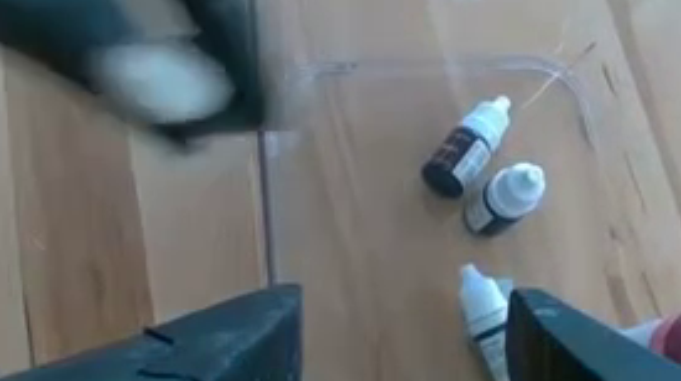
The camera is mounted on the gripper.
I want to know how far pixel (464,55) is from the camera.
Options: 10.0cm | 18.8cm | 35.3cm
35.3cm
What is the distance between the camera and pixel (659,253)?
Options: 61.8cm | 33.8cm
33.8cm
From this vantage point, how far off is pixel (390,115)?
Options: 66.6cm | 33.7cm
33.7cm
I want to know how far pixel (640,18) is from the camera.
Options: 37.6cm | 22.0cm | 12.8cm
37.6cm
